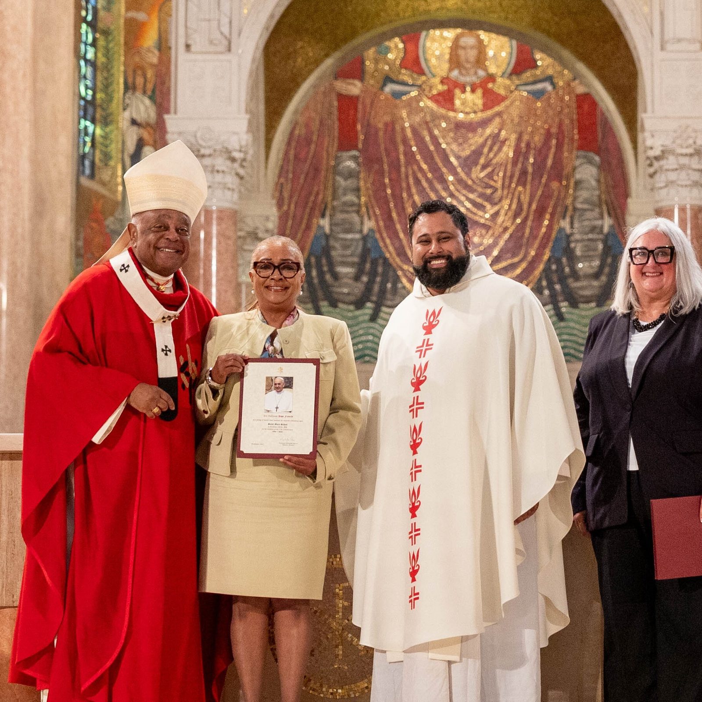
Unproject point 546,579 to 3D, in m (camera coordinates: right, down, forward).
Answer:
(0.70, 0.82, 3.20)

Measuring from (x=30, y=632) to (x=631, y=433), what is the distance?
2.13m

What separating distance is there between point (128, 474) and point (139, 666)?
0.64 m

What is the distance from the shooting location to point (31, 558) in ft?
10.2

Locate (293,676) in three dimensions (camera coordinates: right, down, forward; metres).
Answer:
(-0.20, 1.11, 3.06)

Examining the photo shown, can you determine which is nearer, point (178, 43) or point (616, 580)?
point (616, 580)

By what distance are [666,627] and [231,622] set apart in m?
1.47

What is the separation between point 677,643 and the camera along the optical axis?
2.91 m

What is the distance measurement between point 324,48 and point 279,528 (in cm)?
1000

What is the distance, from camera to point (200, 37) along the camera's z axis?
29.0 ft

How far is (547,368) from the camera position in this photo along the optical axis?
3.14m

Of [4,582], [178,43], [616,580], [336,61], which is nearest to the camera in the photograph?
[616,580]

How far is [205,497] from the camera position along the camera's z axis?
3.21m

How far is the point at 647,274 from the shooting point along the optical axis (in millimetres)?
3141

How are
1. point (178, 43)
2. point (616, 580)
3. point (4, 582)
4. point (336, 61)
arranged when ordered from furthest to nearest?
1. point (336, 61)
2. point (178, 43)
3. point (4, 582)
4. point (616, 580)

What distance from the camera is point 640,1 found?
8.98 m

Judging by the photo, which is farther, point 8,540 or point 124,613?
point 8,540

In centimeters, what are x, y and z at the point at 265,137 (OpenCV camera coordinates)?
(-114, -284, 1196)

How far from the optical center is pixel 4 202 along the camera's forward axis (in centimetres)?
607

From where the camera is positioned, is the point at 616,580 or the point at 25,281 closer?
the point at 616,580

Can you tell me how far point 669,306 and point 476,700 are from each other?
4.93 ft

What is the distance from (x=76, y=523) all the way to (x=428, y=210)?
1.66 m

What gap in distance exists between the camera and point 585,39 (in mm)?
11594
